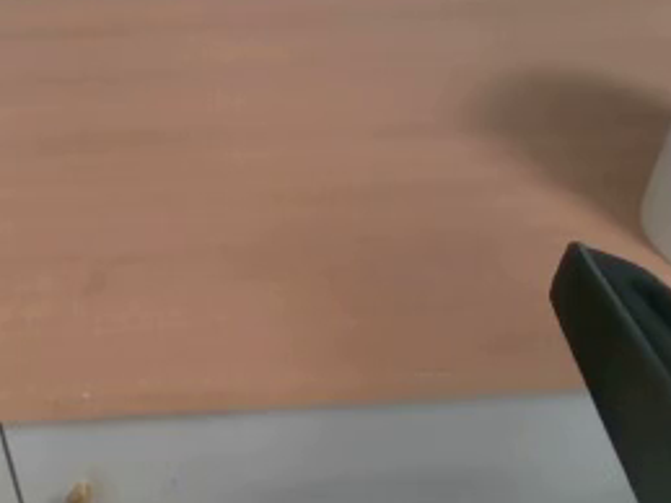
<question>How far away from the viewer does the point at column 356, row 467 sit, in millimetres? Tell me briefly.</question>
<answer>The point at column 356, row 467 sits about 491 mm away.</answer>
<question>Please tell me the depth of the point at column 633, row 239 as seen from the camera. [millimetres] Tell me briefly.</question>
<answer>Approximately 546 mm.</answer>
<question>How far from the camera would you say the point at column 97, row 177 is, in millimetres? Tell me briefly.</question>
<answer>The point at column 97, row 177 sits about 563 mm away.</answer>
<question>In terms of distance from the camera, does the point at column 275, row 125 exceed the point at column 340, row 304? (Y/N)</question>
<answer>Y.</answer>
<question>Which lies at the greater depth: the point at column 467, row 449 or the point at column 226, row 14? Tell me briefly.</question>
<answer>The point at column 226, row 14, I'd say.</answer>
<question>How far apart are the point at column 633, row 239 and the point at column 226, row 14 in real space, point to point, in millimetres? Tell me briefly.</question>
<answer>My estimate is 454 mm.</answer>
